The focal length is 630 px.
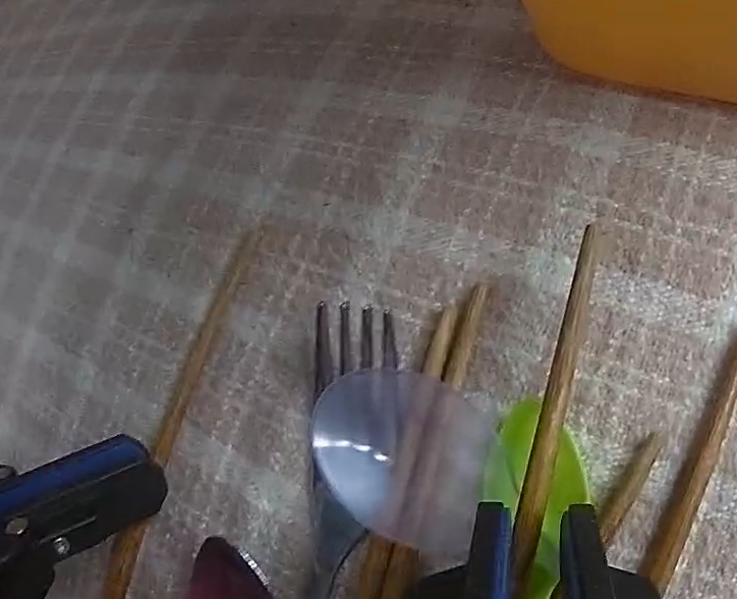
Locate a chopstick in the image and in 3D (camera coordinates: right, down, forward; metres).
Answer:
[565,361], at (0.044, 0.014, 0.137)

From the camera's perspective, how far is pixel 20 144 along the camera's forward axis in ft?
0.979

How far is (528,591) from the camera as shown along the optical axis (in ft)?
0.387

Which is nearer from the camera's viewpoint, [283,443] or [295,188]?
[283,443]

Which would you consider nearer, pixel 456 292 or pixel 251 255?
pixel 456 292

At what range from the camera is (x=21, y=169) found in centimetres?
28.7

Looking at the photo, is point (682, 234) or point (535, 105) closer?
point (682, 234)

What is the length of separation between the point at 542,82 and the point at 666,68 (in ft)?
0.128

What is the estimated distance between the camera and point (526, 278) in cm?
15.2

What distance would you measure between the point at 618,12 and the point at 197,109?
0.160m

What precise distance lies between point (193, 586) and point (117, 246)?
0.129 m

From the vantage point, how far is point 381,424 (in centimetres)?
14.5

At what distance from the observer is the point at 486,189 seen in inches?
6.52

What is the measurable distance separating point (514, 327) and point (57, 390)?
0.173 metres

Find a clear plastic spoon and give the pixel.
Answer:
(407,451)

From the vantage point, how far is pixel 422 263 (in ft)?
0.546

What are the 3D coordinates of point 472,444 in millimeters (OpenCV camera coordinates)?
(24, 34, 141)

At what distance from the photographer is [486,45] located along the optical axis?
18.3 centimetres

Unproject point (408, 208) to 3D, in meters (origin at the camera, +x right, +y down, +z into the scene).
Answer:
(0.011, -0.025, 0.174)
